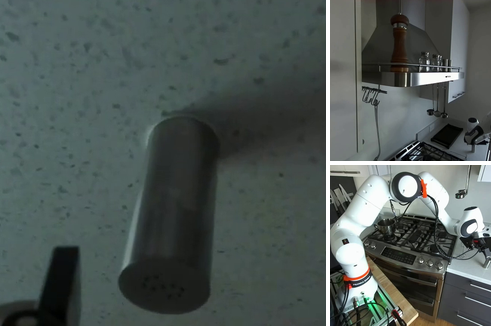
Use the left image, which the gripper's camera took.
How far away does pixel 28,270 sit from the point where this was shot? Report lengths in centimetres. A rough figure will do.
32 cm
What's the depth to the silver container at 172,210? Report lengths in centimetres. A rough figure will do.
20 cm
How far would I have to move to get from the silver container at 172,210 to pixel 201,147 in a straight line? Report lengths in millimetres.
40 mm
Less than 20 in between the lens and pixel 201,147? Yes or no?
Yes
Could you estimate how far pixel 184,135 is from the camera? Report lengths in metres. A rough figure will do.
0.23 m
